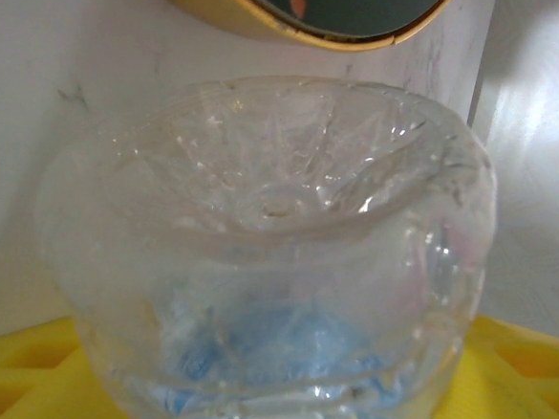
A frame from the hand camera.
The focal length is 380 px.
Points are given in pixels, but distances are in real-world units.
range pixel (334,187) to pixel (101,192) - 2 inches
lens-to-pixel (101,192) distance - 3 inches
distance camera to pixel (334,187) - 4 inches
